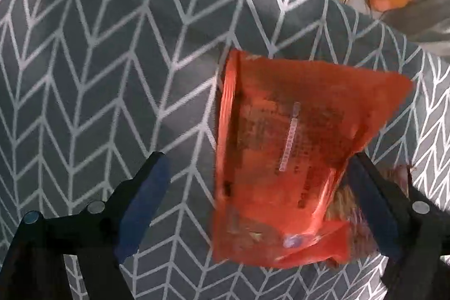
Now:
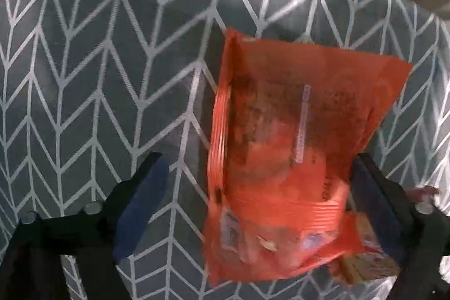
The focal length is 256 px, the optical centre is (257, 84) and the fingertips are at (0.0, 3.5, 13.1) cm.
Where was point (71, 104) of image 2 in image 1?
[89, 109]
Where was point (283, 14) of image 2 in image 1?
[292, 41]
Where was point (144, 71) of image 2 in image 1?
[165, 84]
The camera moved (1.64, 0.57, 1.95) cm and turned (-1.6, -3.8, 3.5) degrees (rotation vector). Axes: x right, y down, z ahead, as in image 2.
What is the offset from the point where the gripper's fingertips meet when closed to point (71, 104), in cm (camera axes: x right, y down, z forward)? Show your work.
In image 1: (89, 109)
Lens distortion: too large to triangulate
Estimated depth ~ 12.3 cm
Right of the camera ~ -11.1 cm
Down from the camera ~ 1.2 cm
Offset = (right, down, depth) - fingertips = (-11.1, 1.2, 12.3) - (0.0, 3.5, 13.1) = (-11.1, -2.3, -0.8) cm
Between the fingers? no
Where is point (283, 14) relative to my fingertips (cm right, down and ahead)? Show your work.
In image 1: (292, 41)
Lens distortion: small
Without the rotation = (292, 41) rotated by (1.6, 3.8, -3.5) degrees = (307, 30)
Shift in x = 307 - 283 = 24 px
Pixels from centre = 307 - 257 = 50 px
Depth = (focal length * move right - pixels from centre * move ahead) / shift = (256 * 1.64 - 50 * 1.95) / 24 = (419.84 - 97.5) / 24 = 322.34 / 24 = 13.4 cm
Right of the camera = (x - centre x) * depth / focal length = (283 - 257) * 13.4 / 256 = 1.4 cm
Down from the camera = (y - centre y) * depth / focal length = (14 - 84) * 13.4 / 256 = -3.7 cm
Offset = (right, down, depth) - fingertips = (1.4, -3.7, 13.4) - (0.0, 3.5, 13.1) = (1.4, -7.2, 0.3) cm
Between the fingers? no
